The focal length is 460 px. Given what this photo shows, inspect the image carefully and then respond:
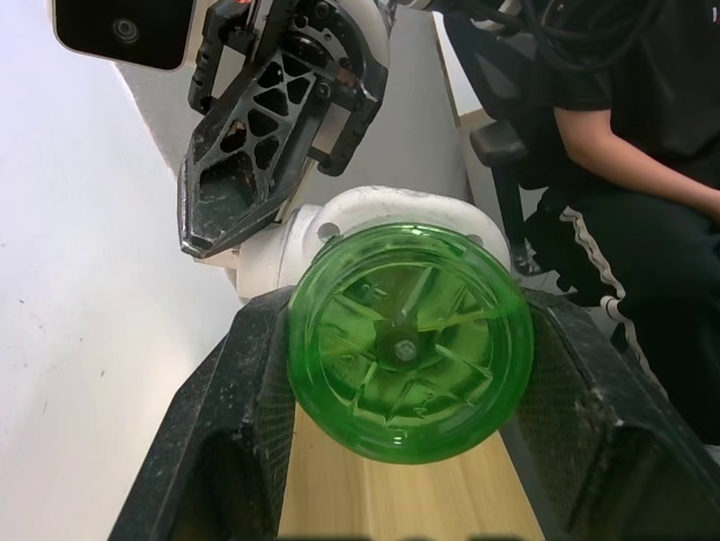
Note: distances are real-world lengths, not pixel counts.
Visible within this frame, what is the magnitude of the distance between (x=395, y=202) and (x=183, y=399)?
60 millimetres

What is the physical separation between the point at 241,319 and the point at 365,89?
94 mm

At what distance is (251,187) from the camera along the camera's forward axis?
5.16 inches

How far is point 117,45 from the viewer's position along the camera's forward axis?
0.151 m

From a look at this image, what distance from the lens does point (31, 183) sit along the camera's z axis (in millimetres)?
378

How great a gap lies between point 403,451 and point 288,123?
96 mm

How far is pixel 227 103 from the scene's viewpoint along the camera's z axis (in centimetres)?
13.5

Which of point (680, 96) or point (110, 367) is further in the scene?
point (680, 96)

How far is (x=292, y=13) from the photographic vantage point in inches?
5.51

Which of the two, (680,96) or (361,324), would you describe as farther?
(680,96)

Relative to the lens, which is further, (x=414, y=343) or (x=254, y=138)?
(x=254, y=138)

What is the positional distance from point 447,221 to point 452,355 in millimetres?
31

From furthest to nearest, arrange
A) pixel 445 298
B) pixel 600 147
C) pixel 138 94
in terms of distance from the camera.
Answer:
pixel 600 147
pixel 138 94
pixel 445 298

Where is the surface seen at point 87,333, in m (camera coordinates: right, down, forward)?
(-0.230, 0.053, 0.386)

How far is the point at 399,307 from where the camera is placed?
85mm

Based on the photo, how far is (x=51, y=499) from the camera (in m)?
0.308

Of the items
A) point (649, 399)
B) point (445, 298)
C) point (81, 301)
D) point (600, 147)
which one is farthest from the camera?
point (600, 147)

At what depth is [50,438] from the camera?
320 mm

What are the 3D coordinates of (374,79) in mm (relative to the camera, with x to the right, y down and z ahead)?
(4, -61, 146)

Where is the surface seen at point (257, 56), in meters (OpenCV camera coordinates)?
(-0.031, -0.065, 0.139)

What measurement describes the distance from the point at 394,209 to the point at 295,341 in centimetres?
3.8

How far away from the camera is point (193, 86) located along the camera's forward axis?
148mm

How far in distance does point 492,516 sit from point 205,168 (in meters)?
0.252
